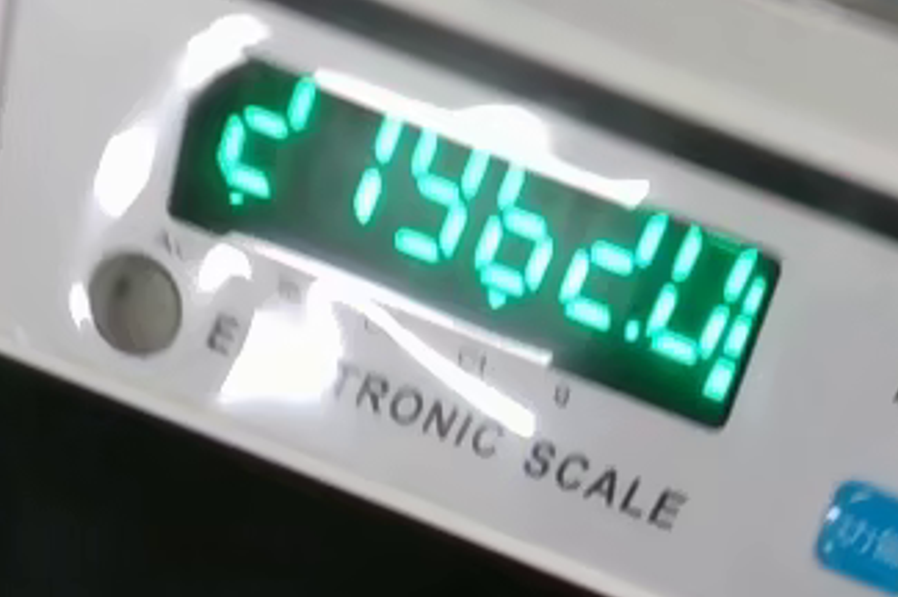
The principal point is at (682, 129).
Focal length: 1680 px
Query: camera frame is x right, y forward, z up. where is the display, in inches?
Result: (-0.2, 8.0, -0.8)
